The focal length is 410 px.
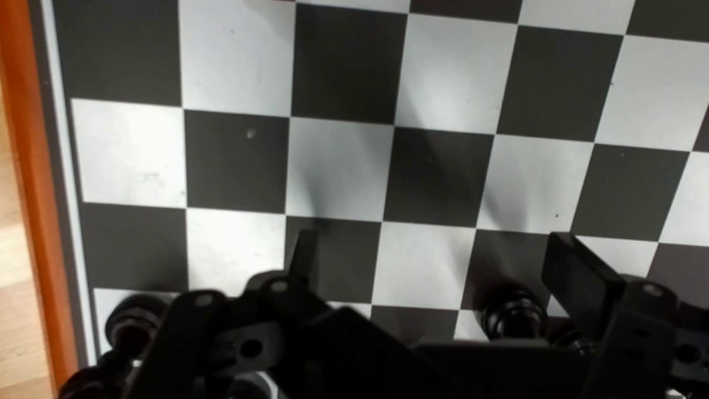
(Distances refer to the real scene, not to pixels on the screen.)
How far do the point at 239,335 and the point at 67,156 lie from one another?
0.11 meters

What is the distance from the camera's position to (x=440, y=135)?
16.1 cm

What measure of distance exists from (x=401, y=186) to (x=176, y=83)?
94 millimetres

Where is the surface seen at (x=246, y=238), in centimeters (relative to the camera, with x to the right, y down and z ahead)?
(-4.5, 1.6, 17.5)

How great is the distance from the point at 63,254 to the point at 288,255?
0.09m

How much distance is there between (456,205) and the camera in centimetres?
17.1

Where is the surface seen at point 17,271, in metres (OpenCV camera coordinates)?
(-0.161, 0.034, 0.200)

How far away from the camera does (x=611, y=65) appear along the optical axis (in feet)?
0.50

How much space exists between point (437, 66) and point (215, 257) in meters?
0.12

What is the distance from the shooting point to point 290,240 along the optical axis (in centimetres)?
17.6

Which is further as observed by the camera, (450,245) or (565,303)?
(450,245)

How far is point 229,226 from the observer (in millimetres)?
174

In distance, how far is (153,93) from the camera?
154 mm

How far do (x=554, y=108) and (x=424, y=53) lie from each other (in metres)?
0.05

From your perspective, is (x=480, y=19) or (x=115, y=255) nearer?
(x=480, y=19)

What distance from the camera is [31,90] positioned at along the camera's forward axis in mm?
155

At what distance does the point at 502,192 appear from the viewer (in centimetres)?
16.9

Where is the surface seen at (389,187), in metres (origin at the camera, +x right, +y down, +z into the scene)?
(0.014, -0.005, 0.168)

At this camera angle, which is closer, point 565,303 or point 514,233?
point 565,303

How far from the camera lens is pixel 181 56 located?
150mm

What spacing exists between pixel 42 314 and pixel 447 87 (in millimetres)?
204
